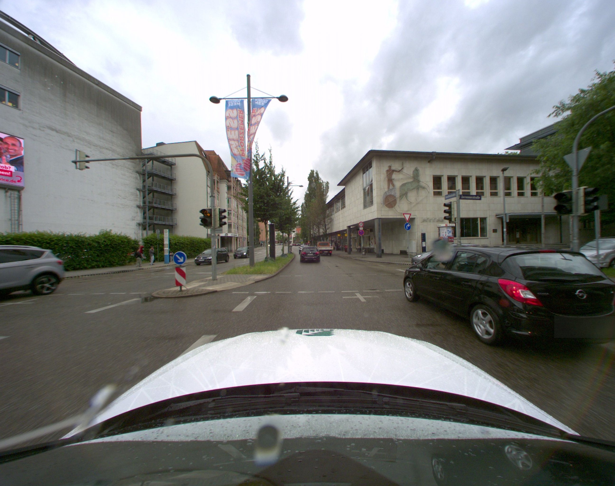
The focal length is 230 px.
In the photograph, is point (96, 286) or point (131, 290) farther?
point (96, 286)

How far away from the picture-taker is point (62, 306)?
20.3ft

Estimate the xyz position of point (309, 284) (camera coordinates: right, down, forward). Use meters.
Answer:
(-0.08, 1.63, 8.79)

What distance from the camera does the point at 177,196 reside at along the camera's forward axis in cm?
4484

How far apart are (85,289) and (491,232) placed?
30859 mm

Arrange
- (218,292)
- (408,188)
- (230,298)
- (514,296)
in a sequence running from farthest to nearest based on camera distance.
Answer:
(408,188) → (218,292) → (230,298) → (514,296)

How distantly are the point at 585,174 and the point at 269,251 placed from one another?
16.3 m

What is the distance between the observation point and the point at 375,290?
765 cm

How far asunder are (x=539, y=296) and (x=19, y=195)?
41896 mm

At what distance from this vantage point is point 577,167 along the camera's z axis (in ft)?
29.0

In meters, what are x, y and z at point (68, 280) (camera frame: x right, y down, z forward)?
(-9.15, 1.43, 8.64)

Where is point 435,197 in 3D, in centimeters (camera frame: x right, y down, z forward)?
(1225, -428, 2280)

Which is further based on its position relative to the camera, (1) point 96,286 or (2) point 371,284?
(1) point 96,286

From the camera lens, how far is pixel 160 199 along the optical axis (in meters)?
45.8

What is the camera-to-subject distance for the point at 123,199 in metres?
36.4

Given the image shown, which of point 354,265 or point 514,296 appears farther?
point 354,265

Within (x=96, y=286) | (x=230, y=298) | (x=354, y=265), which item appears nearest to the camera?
(x=230, y=298)

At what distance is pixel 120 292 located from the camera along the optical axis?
7.99 m

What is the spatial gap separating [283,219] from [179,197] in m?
31.6

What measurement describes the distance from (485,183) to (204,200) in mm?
43339

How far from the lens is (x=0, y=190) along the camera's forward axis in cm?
2409

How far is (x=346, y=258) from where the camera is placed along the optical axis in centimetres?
2733

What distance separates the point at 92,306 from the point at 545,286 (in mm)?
9354
